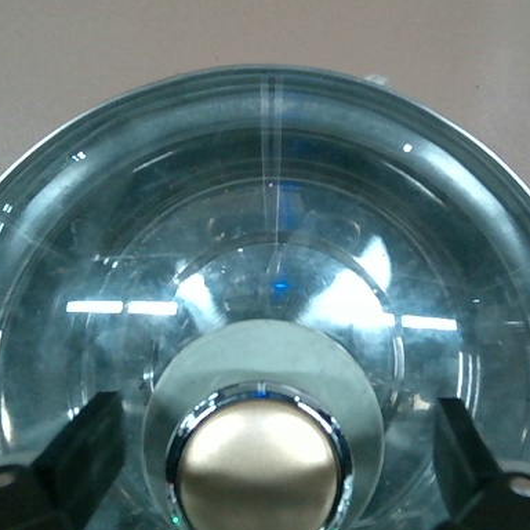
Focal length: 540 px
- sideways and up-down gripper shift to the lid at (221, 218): left by 2.3 centimeters and up by 6.1 centimeters
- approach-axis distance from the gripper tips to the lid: 3.7 centimeters
